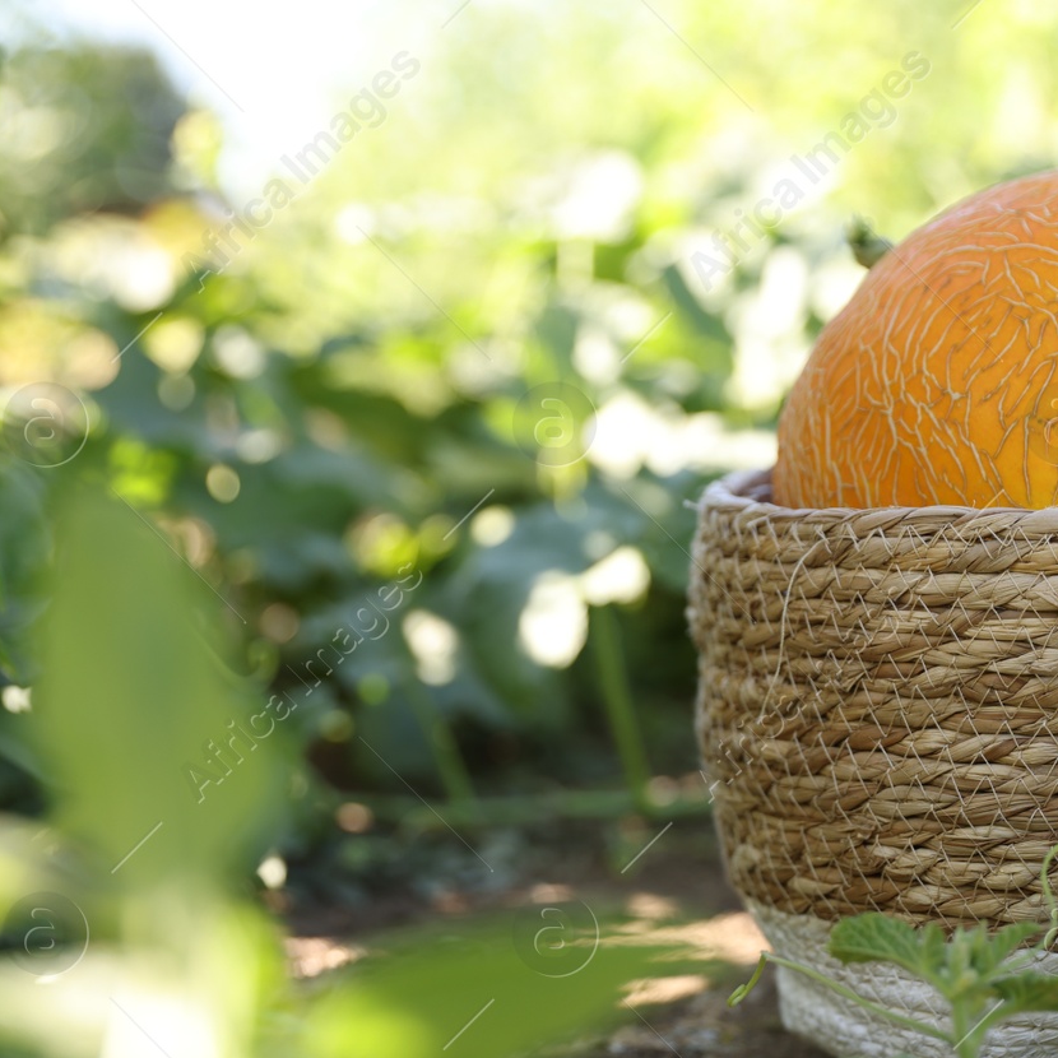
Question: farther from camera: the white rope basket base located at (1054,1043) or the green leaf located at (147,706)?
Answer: The white rope basket base

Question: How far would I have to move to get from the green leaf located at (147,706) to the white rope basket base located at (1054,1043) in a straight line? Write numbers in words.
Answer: Three hundred twenty-eight millimetres

